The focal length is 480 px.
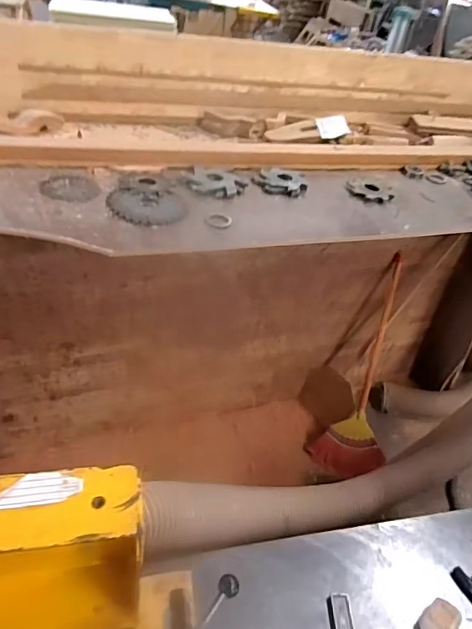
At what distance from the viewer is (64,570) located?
569 millimetres

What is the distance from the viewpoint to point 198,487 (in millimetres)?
1144

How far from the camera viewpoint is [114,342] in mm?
1698

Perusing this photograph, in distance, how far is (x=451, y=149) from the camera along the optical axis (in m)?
1.334

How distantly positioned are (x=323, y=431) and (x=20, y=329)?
1276mm

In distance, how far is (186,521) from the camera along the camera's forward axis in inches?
43.49

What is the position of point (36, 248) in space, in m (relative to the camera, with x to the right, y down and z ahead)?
(-0.581, -0.194, 1.390)

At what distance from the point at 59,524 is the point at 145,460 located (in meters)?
1.722

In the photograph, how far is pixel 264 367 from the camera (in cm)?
197.6

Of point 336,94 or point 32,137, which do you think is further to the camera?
point 336,94

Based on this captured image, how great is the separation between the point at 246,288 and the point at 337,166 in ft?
2.311

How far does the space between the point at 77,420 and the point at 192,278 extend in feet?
2.417

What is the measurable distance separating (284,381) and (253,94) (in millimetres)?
1167

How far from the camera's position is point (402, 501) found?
6.945 feet

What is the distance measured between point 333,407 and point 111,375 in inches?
36.79

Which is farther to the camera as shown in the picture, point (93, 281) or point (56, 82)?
point (93, 281)

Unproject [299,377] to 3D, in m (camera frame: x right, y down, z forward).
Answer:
(0.268, 0.268, 2.027)

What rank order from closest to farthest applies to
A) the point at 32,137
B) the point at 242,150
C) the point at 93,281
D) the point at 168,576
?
the point at 168,576
the point at 32,137
the point at 242,150
the point at 93,281

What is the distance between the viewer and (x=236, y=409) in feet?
6.688

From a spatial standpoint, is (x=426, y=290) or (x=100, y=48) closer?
(x=100, y=48)

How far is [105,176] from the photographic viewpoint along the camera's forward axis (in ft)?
3.105

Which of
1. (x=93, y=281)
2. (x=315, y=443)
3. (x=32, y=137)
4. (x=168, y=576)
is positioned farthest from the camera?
(x=315, y=443)

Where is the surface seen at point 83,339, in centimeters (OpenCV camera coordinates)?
(-51.9, 8.4, 162.3)
